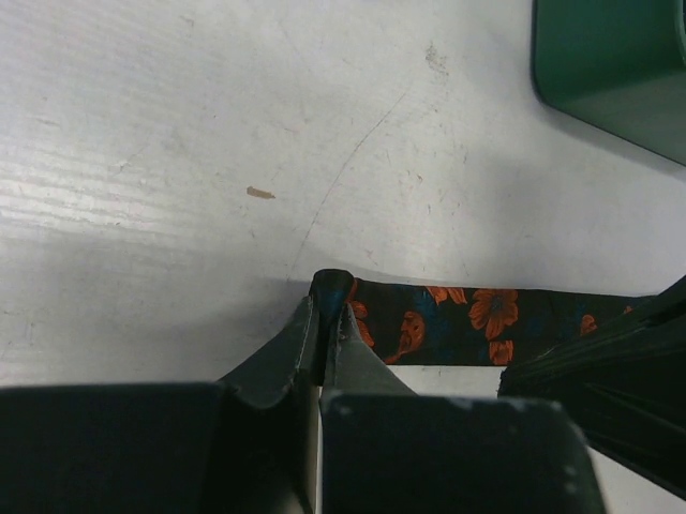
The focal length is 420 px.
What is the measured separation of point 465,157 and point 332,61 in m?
0.096

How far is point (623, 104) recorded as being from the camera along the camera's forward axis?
0.266 metres

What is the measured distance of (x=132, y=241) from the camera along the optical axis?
150 millimetres

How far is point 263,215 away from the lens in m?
0.177

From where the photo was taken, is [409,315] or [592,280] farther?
[592,280]

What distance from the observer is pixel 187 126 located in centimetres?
16.0

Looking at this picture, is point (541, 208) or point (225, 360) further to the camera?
point (541, 208)

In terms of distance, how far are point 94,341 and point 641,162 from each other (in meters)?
0.424

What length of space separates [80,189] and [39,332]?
0.049m

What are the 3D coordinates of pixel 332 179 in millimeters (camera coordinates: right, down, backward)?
(-4, -38, -195)

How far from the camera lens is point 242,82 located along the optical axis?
171 mm

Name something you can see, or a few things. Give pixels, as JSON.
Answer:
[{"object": "tie", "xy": [471, 320]}]

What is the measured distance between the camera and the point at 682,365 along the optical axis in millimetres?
145

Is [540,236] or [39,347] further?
[540,236]

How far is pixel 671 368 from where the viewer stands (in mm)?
147

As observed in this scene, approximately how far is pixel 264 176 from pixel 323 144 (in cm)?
3.3

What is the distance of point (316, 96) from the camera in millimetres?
190

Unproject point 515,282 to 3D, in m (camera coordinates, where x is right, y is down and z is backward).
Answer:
(0.111, 0.013, -0.269)
